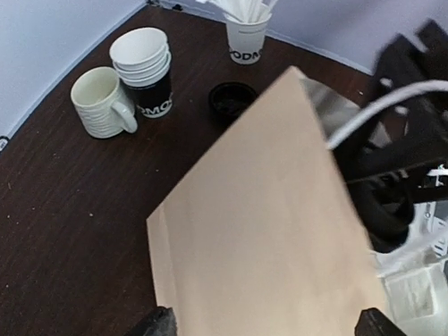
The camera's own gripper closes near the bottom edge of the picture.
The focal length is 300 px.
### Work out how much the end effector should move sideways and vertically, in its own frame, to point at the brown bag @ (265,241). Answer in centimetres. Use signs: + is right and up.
(-0.1, -3.0)

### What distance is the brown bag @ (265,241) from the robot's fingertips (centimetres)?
9.1

